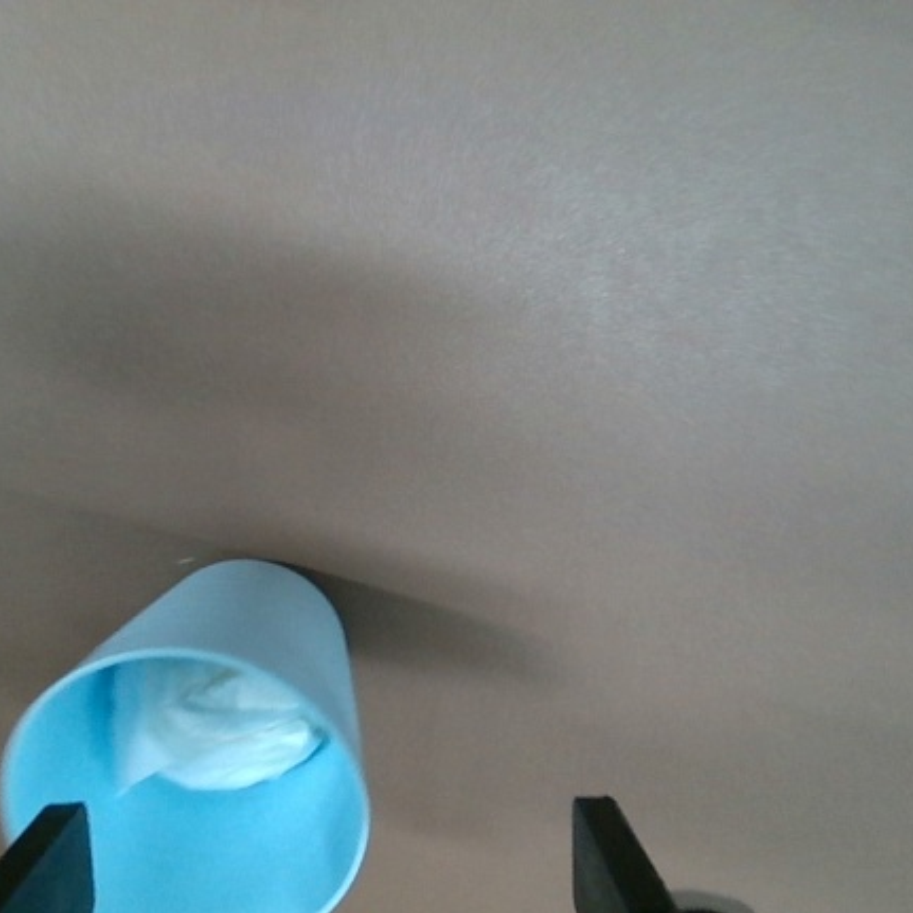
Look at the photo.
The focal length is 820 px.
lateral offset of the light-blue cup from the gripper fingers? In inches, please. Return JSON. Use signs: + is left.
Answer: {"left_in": 1.2}
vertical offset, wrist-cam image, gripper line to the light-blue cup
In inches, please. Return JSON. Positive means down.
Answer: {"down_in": 1.3}
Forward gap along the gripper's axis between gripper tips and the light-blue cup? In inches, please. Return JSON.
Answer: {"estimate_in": 1.1}
